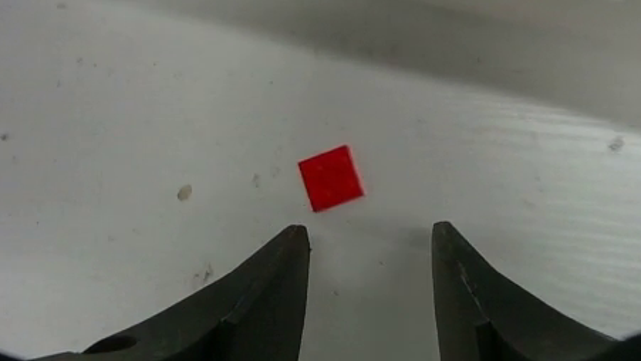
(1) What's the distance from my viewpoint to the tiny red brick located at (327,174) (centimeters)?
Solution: The camera is 16.8 cm from the tiny red brick located at (327,174).
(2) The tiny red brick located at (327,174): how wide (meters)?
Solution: Looks like 0.016 m.
